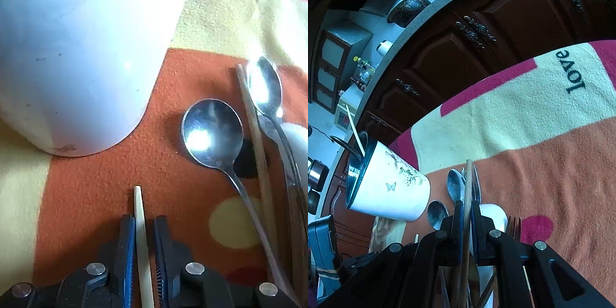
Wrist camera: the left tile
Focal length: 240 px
(1) Need depth of the white ceramic spoon at column 304, row 154 from the camera. Answer in meters. Number only.
Solution: 0.15
(2) Tell me the distance from the camera to the white utensil cup at column 52, row 60. Answer in meters. Number only.
Solution: 0.05
(3) At what distance from the camera does the pale chopstick at column 141, row 235 appear? Answer in meters. Number only.
Solution: 0.12
(4) Let me know the depth of the surface at column 113, row 159. Answer in meters. Number only.
Solution: 0.14
(5) Going by depth from the camera, is the surface at column 246, row 304 the nearer one relative to the surface at column 252, row 218? (yes/no)
Solution: yes
(6) Range to the surface at column 17, row 154? Answer in meters. Number only.
Solution: 0.13
(7) So how far away from us is the surface at column 272, row 156 in this picture? Answer in meters. Number only.
Solution: 0.15
(8) i need the depth for the surface at column 203, row 134
Answer in meters. Number only.
Solution: 0.14
